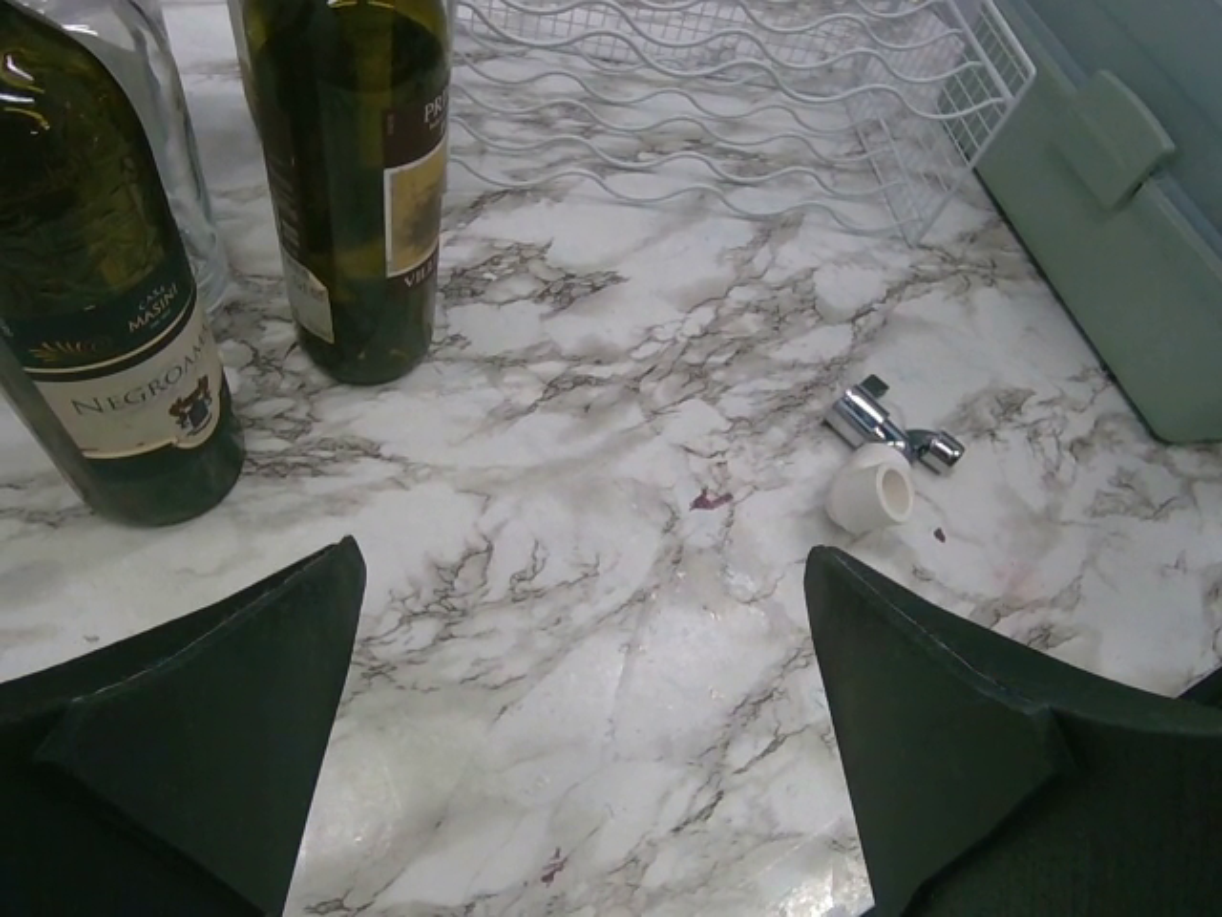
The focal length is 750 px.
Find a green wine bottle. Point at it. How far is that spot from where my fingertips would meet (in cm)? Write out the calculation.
Where the fingertips would meet: at (583, 562), depth ~ 14.9 cm
Green wine bottle: at (350, 75), depth ~ 26.5 cm
Ahead = object depth - fingertip depth = 26.5 - 14.9 = 11.6 cm
Right of the fingertips ~ -8.9 cm
Down from the fingertips ~ -15.9 cm
Distance = sqrt(ahead**2 + right**2 + down**2) = sqrt(11.6**2 + (-8.9)**2 + (-15.9)**2) = 21.6 cm
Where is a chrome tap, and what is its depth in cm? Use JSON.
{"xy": [860, 419], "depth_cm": 45.5}
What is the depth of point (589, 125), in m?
0.581
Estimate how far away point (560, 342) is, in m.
0.459
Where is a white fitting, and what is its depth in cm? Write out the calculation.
Position in the image: (871, 488)
Opposite edges: (827, 500), (910, 476)
Apparent size = sqrt((910 - 827)**2 + (500 - 476)**2) = 86 px
Real size ~ 4.5 cm
Distance = focal length * real size / apparent size = 750 * 4.5 / 86 = 39.2 cm
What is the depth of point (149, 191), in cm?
23.2
